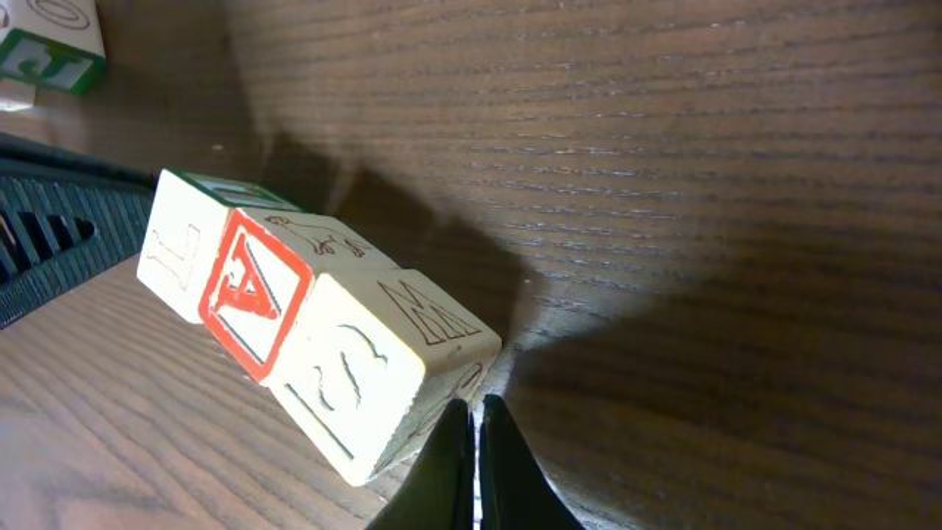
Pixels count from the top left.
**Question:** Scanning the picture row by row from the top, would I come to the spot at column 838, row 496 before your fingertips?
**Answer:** no

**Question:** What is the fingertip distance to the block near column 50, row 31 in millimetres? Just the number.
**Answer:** 214

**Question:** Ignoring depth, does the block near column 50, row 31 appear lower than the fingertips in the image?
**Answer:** no

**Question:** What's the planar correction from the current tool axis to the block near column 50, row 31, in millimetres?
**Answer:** 157 to the left, then 76 up

